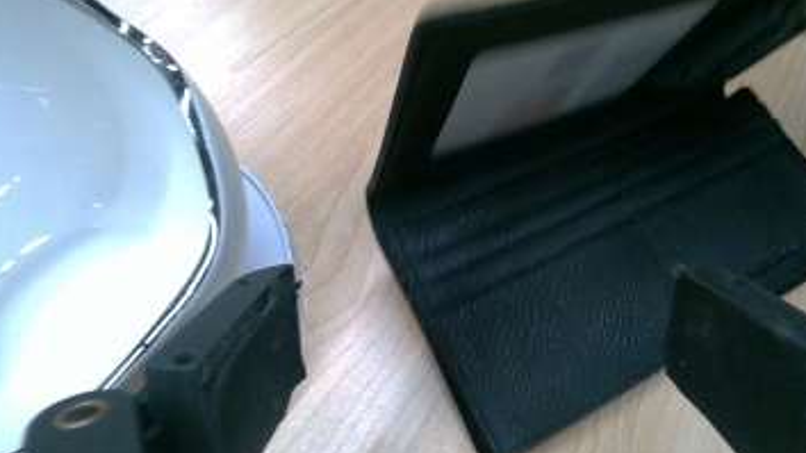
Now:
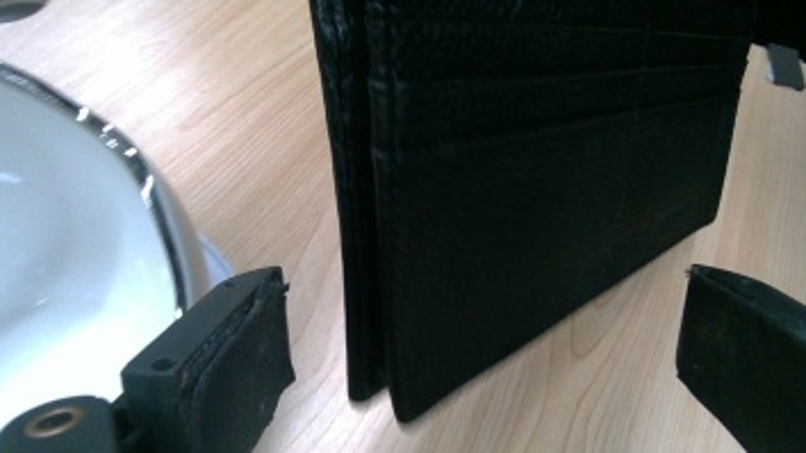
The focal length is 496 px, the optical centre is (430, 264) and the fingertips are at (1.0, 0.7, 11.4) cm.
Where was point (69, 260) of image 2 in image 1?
[122, 186]
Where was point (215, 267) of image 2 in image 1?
[257, 199]
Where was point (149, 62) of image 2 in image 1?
[203, 7]
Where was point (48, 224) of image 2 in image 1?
[103, 150]
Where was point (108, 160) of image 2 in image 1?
[151, 76]
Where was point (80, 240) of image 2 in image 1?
[132, 167]
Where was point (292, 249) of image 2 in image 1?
[333, 187]
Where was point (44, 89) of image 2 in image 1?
[89, 2]
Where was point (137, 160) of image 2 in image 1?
[179, 75]
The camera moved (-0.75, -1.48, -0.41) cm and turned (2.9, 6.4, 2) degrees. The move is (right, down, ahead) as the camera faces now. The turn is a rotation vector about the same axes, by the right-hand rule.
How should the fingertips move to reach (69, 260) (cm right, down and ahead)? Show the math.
In image 1: (122, 186)
Lens distortion: small
With the camera's turn undone = (122, 186) rotated by (-2.9, -6.4, -2) degrees = (39, 219)
Disparity in y = 219 - 260 = -41 px
Pixels from centre = 219 - 264 = -45 px
Depth = (focal length · move down - pixels from centre · move ahead) / disparity = (496 · (-1.48) - (-45) · (-0.41)) / (-41) = (-734.08 - 18.45) / (-41) = -752.53 / (-41) = 18.4 cm
Right of the camera ≈ -13.6 cm
Down from the camera ≈ -0.1 cm
From the fingertips = (right, down, depth) - fingertips = (-13.6, -0.1, 18.4) - (1.0, 0.7, 11.4) = (-14.6, -0.8, 7.0) cm
Between the fingers? no
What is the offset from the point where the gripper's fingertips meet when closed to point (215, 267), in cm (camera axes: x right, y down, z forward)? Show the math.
In image 1: (257, 199)
Lens distortion: small
With the camera's turn undone = (257, 199) rotated by (-2.9, -6.4, -2) degrees = (191, 229)
Disparity in y = 229 - 267 = -38 px
Pixels from centre = 229 - 264 = -35 px
Depth = (focal length · move down - pixels from centre · move ahead) / disparity = (496 · (-1.48) - (-35) · (-0.41)) / (-38) = (-734.08 - 14.35) / (-38) = -748.43 / (-38) = 19.7 cm
Right of the camera = (x - centre x) · depth / focal length = (215 - 430) · 19.7 / 496 = -8.5 cm
Down from the camera = (y - centre y) · depth / focal length = (267 - 264) · 19.7 / 496 = 0.1 cm
From the fingertips = (right, down, depth) - fingertips = (-8.5, 0.1, 19.7) - (1.0, 0.7, 11.4) = (-9.5, -0.6, 8.3) cm
Between the fingers? no
